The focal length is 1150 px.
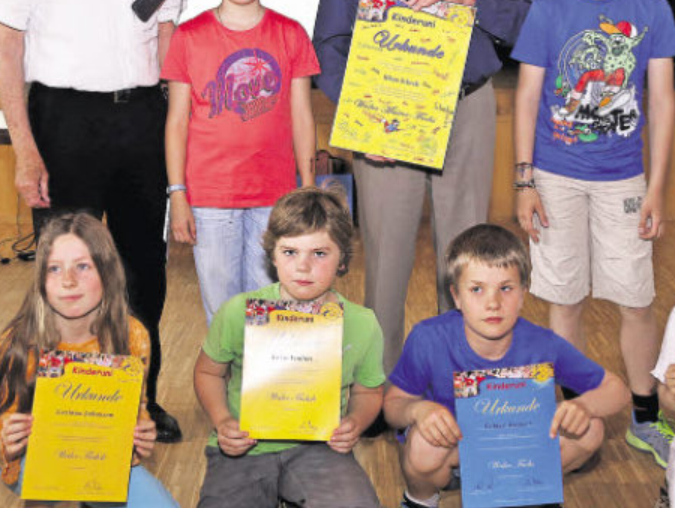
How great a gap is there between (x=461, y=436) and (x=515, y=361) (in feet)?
0.68

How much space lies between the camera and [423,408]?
2.18m

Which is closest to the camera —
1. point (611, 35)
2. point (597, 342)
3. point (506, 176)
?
point (611, 35)

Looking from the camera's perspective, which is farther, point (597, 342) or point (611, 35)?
point (597, 342)

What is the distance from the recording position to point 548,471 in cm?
215

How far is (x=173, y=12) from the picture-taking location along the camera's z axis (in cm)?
287

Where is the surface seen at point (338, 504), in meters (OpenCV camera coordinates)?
(0.00, 0.47, 2.18)

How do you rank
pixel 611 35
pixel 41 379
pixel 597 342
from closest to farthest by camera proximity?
1. pixel 41 379
2. pixel 611 35
3. pixel 597 342

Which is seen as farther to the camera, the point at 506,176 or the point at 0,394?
the point at 506,176

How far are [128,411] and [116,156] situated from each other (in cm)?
88

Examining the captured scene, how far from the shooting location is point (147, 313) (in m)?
2.90

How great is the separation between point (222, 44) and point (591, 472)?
1323mm

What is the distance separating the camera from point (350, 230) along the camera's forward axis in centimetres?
226

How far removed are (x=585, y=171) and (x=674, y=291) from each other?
6.01ft

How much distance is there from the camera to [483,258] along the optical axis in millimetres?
2158

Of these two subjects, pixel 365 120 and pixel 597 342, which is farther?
pixel 597 342

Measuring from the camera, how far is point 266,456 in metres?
2.28

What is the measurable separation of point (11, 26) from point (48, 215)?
0.46 m

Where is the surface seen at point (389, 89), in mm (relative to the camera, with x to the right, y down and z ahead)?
(116, -371, 2579)

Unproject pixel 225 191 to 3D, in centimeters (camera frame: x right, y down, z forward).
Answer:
(-26, -15, 267)

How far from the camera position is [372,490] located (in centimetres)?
223

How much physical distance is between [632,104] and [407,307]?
1645 millimetres

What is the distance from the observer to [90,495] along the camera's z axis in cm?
203
